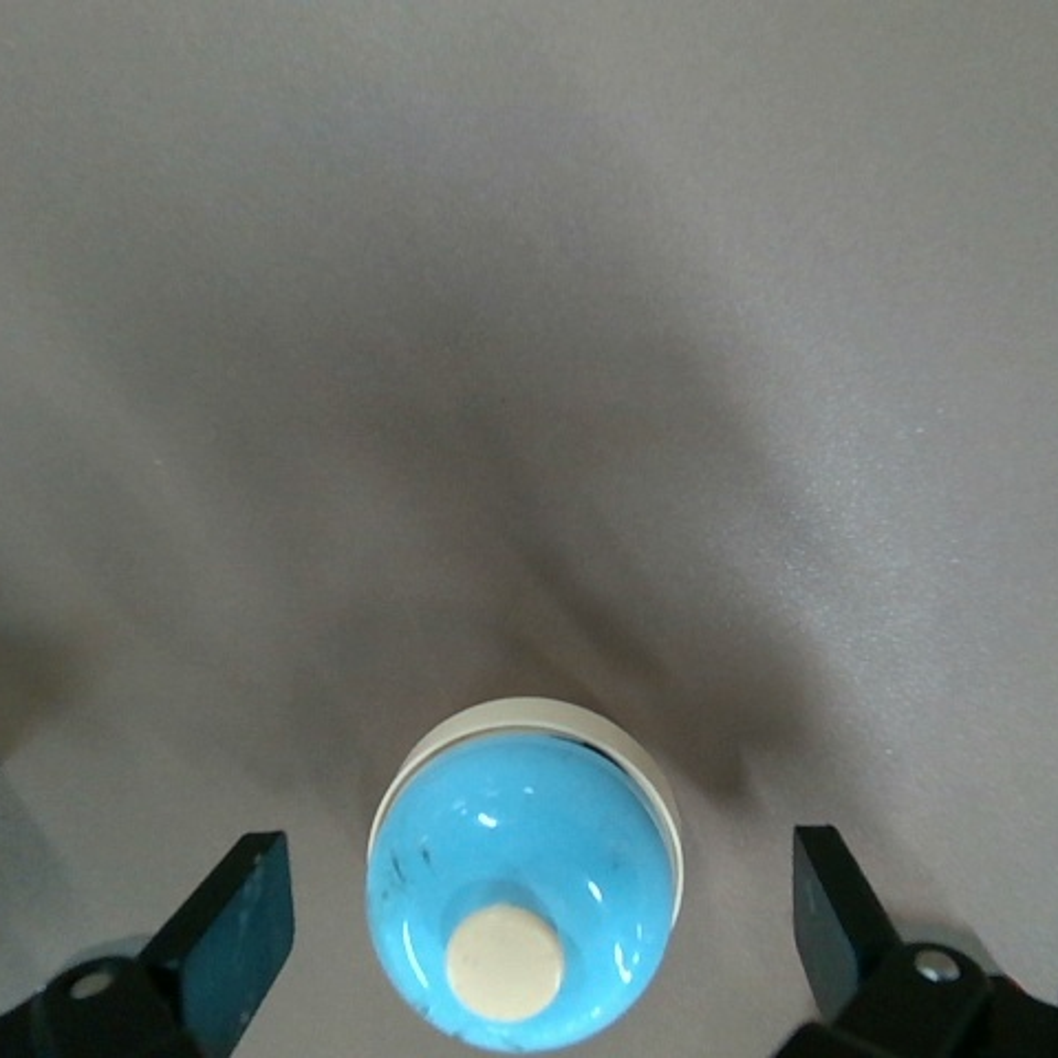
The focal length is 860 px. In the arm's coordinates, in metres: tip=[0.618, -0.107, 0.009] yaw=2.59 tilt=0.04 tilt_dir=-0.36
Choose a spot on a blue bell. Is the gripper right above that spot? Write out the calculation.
Blue bell: pixel (521, 871)
Going straight down, the gripper lands at: (541, 843)
Offset right in the picture ~ -0.001 m
Offset up in the picture ~ 0.005 m, after correcting for the viewing angle (in raw pixels, the point is below the landing spot)
Picture right, in the arm's axes = (cos(yaw), sin(yaw)) = (cos(2.59), sin(2.59)) = (-0.852, 0.524)
Picture up, in the arm's axes = (-sin(yaw), cos(yaw)) = (-0.524, -0.852)
Move = offset right * picture right + offset up * picture up = -0.001 * (-0.852, 0.524) + 0.005 * (-0.524, -0.852) = (-0.002, -0.005) m
Target = tip + move = (0.618, -0.107) + (-0.002, -0.005) = (0.616, -0.112) m
Length of the move = sqrt((-0.002)**2 + (-0.005)**2) = 0.005 m
Lined up (within 0.02 m)? 0.005 < 0.02, so yes
